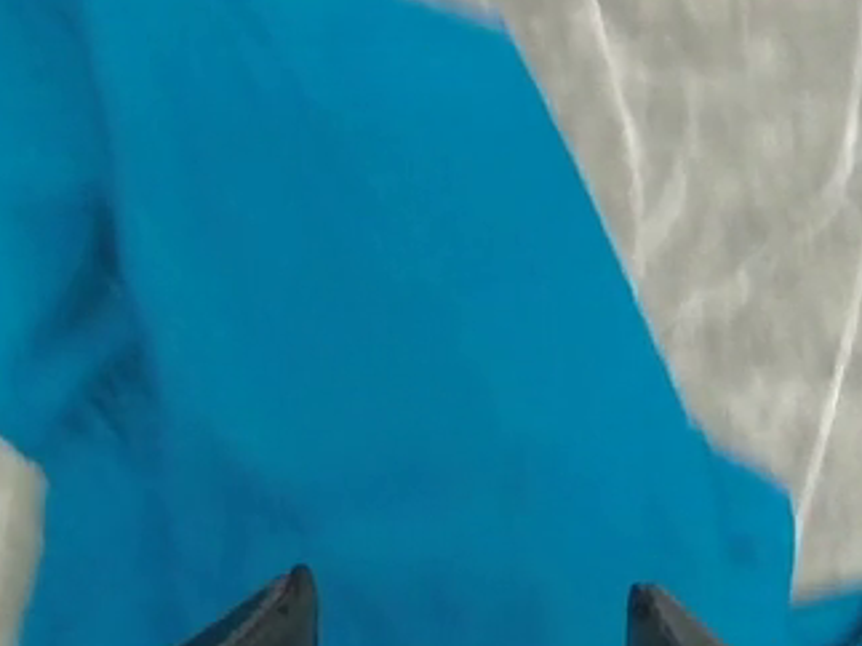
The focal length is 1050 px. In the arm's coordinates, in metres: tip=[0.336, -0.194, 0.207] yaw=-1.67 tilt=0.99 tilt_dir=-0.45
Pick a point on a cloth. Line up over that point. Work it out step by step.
Cloth: at (222, 217)
Where the gripper would land: (205, 544)
Offset right in the picture ≈ 0.001 m
Offset up in the picture ≈ 0.098 m
Picture right, in the arm's axes = (cos(yaw), sin(yaw)) = (cos(-1.67), sin(-1.67)) = (-0.099, -0.995)
Picture up, in the arm's axes = (-sin(yaw), cos(yaw)) = (0.995, -0.099)
Move = offset right · picture right + offset up · picture up = 0.001 · (-0.099, -0.995) + 0.098 · (0.995, -0.099) = (0.097, -0.011) m
Target = tip + move = (0.336, -0.194) + (0.097, -0.011) = (0.433, -0.205) m
Distance to move = √(0.097² + (-0.011)²) = 0.098 m
Already lined up (within 0.02 m)? 0.098 ≥ 0.02, so no
